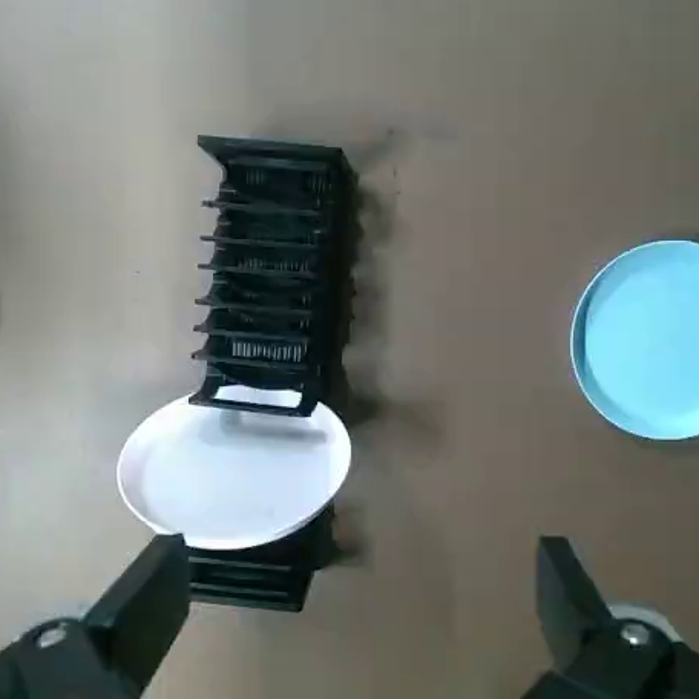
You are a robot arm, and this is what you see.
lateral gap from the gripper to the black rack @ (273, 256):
left: 10.5 centimeters
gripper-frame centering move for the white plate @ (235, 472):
left: 13.0 centimeters, then down: 10.1 centimeters
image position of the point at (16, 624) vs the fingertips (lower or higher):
lower
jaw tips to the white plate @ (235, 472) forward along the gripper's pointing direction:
33.2 centimeters
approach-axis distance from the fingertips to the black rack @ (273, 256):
38.7 centimeters
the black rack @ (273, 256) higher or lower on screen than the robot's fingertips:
higher
